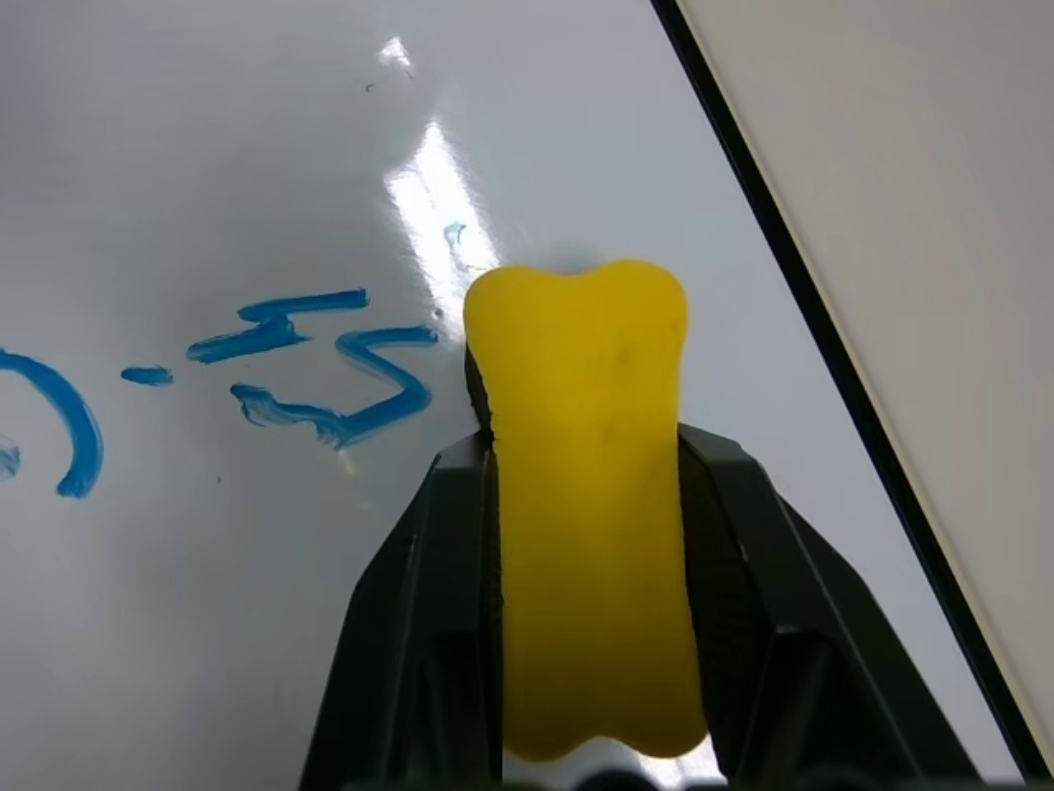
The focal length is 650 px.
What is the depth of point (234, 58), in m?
0.11
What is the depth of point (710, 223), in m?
0.12
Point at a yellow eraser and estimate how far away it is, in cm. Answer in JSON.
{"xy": [592, 493], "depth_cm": 8.4}
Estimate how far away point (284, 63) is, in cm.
10.9
